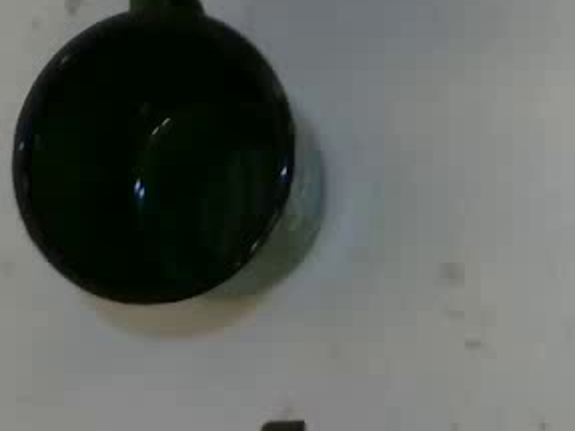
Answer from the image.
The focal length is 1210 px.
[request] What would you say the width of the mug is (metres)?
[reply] Somewhere near 0.102 metres.
